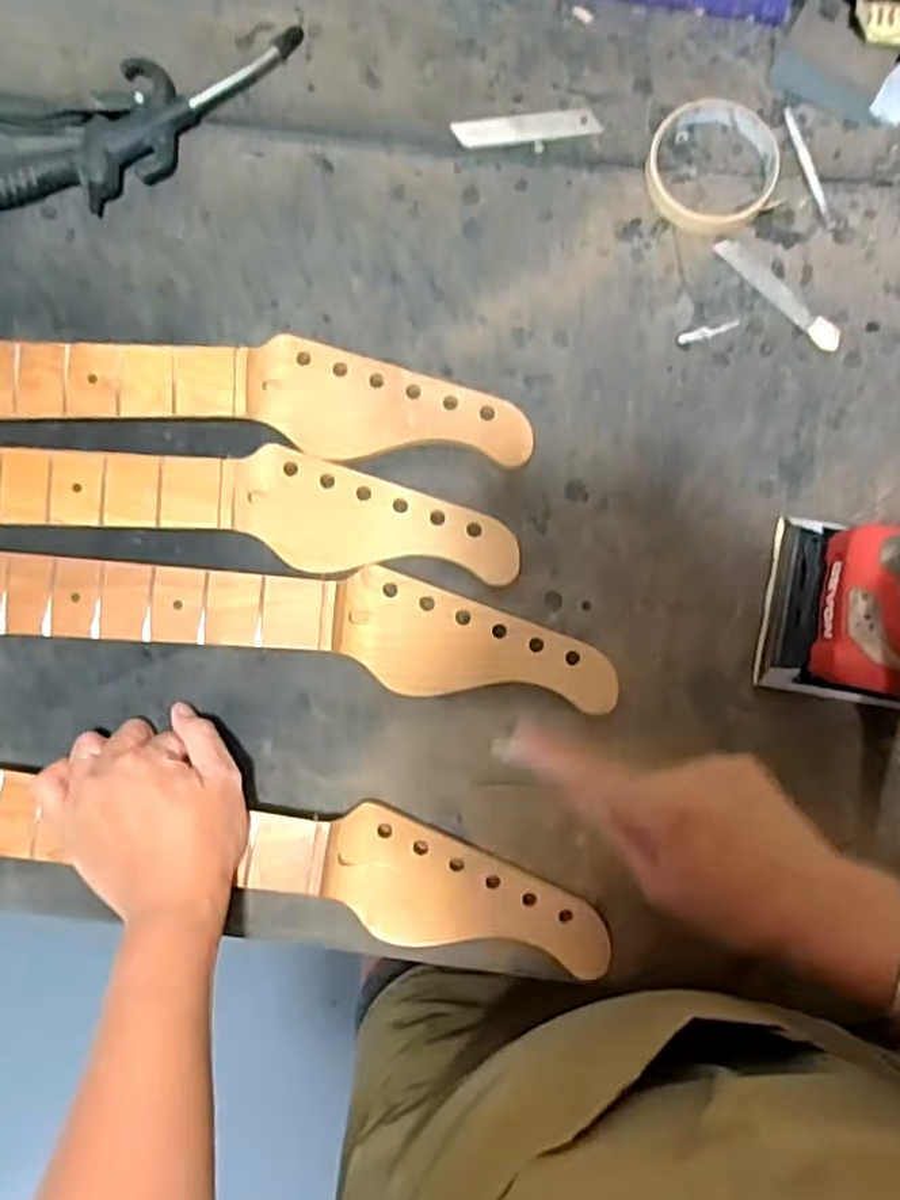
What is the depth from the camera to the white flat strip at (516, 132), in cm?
52.1
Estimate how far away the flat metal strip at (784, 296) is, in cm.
50.9
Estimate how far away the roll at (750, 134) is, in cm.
50.8
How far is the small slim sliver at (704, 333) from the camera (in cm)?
50.9
